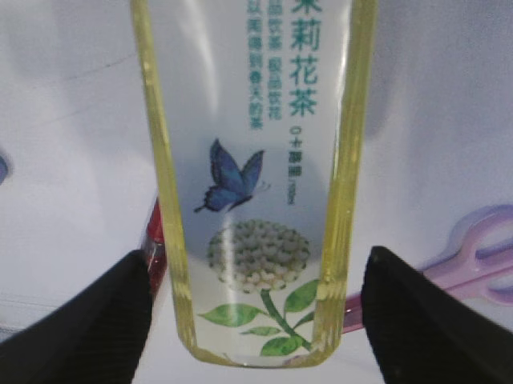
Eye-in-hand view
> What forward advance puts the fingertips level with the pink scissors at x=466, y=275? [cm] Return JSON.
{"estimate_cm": 4.4}
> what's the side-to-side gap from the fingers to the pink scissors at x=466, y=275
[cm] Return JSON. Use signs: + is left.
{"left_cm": -9.7}
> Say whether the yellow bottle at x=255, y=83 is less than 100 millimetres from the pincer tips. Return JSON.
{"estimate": true}
